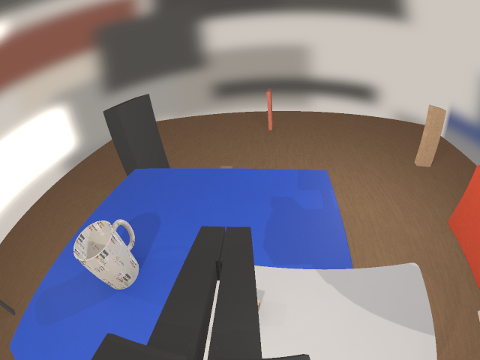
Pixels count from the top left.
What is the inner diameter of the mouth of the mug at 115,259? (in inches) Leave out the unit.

3.0

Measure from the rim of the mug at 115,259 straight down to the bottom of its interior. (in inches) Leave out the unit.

3.4

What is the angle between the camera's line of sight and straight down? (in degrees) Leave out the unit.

56

